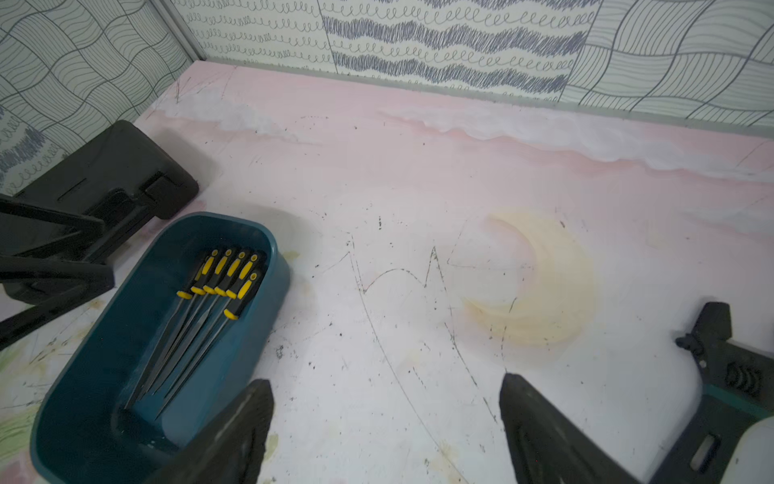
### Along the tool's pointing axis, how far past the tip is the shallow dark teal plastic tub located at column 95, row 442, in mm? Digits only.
89

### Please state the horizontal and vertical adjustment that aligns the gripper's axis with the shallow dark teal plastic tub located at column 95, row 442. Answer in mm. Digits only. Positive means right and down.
-284, 199

